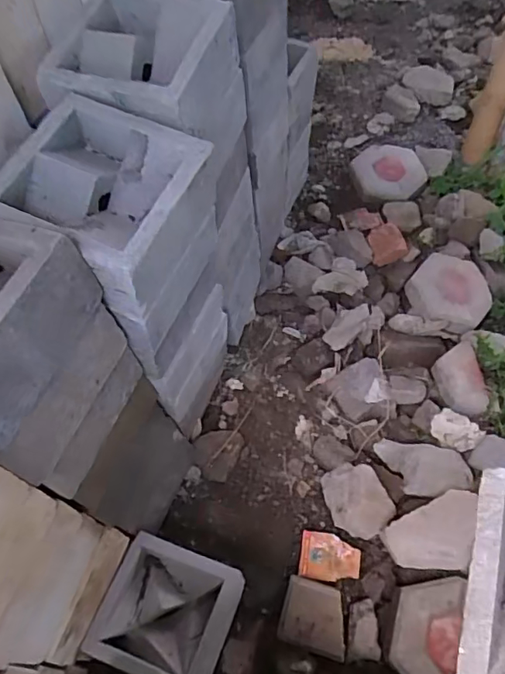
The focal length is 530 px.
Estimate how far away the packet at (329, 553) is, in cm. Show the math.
Opposite edges: (299, 556), (361, 556)
Actual span ≈ 11.9 cm
Span in the image = 361 − 299 = 62 px
Depth = focal length × actual span ÷ span in the image = 530 × 11.9 ÷ 62 = 101.7 cm
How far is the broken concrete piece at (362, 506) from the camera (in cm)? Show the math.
Opposite edges: (336, 467), (377, 535)
Actual span ≈ 15.6 cm
Span in the image = √((377 − 336)² + (535 − 467)²) = 79 px
Depth = focal length × actual span ÷ span in the image = 530 × 15.6 ÷ 79 = 104.7 cm
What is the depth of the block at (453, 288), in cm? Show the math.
Opposite edges: (414, 272), (488, 311)
Actual span ≈ 21.1 cm
Span in the image = √((488 − 414)² + (311 − 272)²) = 84 px
Depth = focal length × actual span ÷ span in the image = 530 × 21.1 ÷ 84 = 133.1 cm
